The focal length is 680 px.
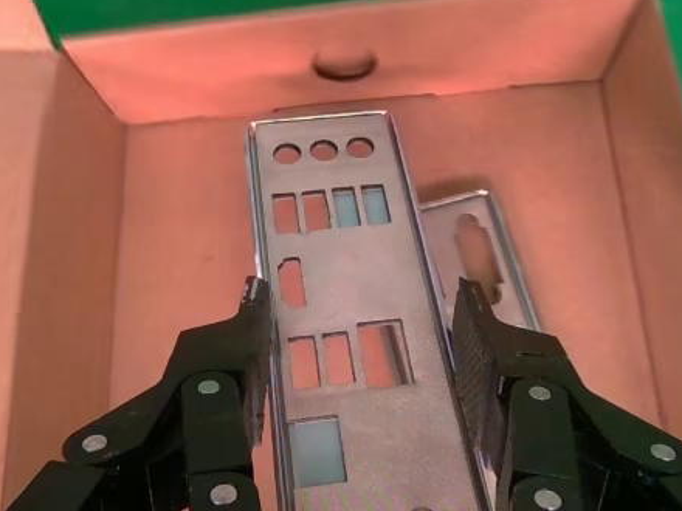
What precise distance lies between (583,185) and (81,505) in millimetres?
196

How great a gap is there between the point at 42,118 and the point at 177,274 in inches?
2.62

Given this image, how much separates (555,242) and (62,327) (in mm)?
159

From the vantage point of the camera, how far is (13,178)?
186 mm

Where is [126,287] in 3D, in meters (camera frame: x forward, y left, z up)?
(0.231, 0.074, -0.011)

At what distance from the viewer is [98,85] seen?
222 mm

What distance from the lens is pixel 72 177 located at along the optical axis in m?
0.206

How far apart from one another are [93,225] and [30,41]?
57 millimetres

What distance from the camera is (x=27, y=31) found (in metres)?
0.200

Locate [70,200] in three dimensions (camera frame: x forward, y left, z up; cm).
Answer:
(20.4, 8.2, 1.6)

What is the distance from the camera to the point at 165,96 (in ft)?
0.766

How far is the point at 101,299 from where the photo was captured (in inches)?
8.64

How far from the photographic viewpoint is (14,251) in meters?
0.179

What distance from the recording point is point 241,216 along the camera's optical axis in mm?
239

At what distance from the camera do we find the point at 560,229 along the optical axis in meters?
0.230

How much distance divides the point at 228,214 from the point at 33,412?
0.094 meters

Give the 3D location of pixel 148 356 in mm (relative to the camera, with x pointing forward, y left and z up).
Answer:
(225, 65, -34)
